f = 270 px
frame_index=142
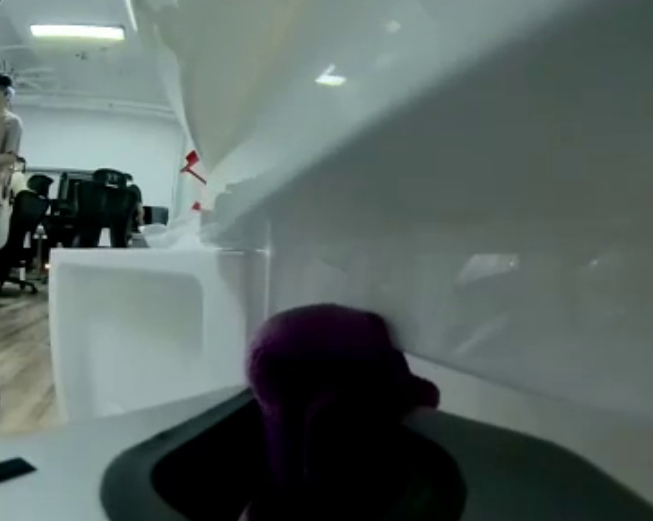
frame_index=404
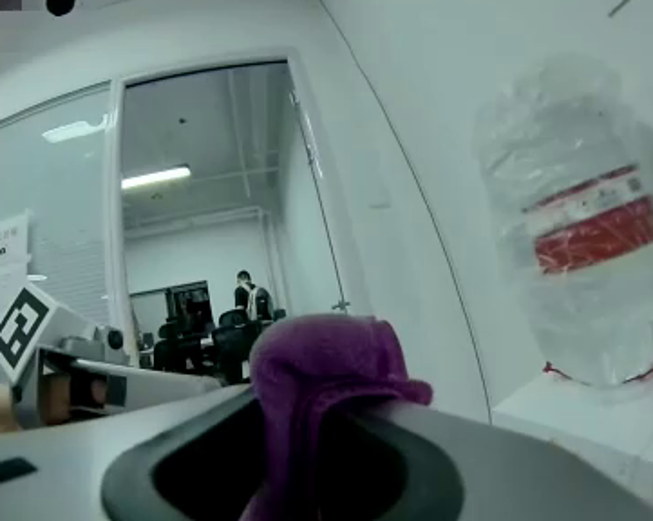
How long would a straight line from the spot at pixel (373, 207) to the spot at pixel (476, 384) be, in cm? 72.5 centimeters
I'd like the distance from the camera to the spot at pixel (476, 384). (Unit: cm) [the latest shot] 78.9 centimeters
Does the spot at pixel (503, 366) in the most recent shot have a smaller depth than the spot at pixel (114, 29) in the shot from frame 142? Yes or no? yes
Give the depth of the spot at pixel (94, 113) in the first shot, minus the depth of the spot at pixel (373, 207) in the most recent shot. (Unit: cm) 198.3 centimeters
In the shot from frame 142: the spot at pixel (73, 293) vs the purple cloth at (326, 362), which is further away the spot at pixel (73, 293)
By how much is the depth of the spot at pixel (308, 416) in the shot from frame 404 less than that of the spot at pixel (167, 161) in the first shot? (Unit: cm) 364.7 centimeters
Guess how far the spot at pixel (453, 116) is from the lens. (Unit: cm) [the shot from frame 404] 68.6 centimeters
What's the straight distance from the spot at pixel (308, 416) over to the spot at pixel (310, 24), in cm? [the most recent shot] 172.0 centimeters
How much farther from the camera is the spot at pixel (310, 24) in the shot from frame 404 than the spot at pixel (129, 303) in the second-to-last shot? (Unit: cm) 95.9 centimeters
